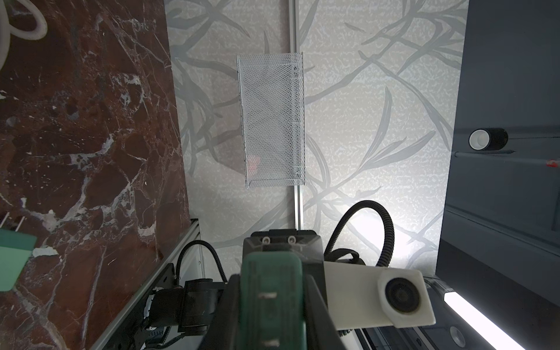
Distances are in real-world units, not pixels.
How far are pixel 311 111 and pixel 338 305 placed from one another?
593mm

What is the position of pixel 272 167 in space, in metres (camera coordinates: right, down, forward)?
(-0.021, -0.020, 0.638)

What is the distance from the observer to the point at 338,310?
6.07 inches

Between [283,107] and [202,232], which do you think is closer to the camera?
[283,107]

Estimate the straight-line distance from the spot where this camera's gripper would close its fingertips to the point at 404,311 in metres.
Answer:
0.115

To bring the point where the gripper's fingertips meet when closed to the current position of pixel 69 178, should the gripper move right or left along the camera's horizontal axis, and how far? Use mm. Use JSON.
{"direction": "left", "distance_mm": 273}

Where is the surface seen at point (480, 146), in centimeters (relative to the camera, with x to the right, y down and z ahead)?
(161.5, -20.6, 156.8)

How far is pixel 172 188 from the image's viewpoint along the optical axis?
532mm

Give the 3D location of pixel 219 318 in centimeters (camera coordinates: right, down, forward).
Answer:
(-2.0, 4.6, 6.7)

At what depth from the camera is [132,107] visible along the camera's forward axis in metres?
0.385

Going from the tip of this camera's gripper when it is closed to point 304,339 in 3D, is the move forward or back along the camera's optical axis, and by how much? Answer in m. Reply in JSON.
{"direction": "back", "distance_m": 0.021}

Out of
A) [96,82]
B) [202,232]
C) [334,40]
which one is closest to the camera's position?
[96,82]

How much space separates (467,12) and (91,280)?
1141mm

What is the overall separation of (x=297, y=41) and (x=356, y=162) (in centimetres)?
42.1

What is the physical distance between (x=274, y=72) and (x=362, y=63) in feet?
0.991

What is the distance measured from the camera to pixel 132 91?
38.7 centimetres

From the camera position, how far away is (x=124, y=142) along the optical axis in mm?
360

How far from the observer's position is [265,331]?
75mm

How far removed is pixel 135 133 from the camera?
392 millimetres

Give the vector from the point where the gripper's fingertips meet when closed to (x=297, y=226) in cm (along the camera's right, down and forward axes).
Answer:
(6.9, 12.7, 62.7)

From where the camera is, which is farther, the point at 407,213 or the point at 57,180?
the point at 407,213

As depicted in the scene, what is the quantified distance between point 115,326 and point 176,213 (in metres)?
0.271

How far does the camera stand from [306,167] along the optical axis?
0.699 m

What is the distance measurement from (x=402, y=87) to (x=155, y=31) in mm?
749

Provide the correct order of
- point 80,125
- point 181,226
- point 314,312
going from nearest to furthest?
point 314,312
point 80,125
point 181,226

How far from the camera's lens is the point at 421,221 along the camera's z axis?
76.4cm

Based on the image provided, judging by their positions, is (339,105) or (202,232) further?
(202,232)
